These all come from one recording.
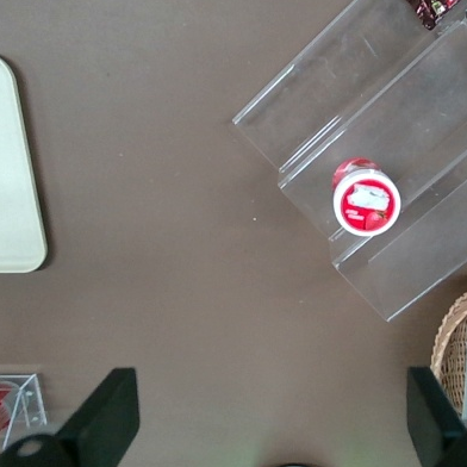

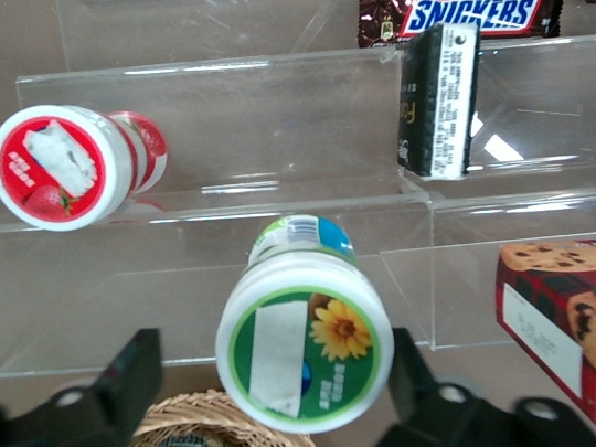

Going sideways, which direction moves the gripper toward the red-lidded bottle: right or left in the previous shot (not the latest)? Right.
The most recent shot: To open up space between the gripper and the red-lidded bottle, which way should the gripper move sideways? Right.
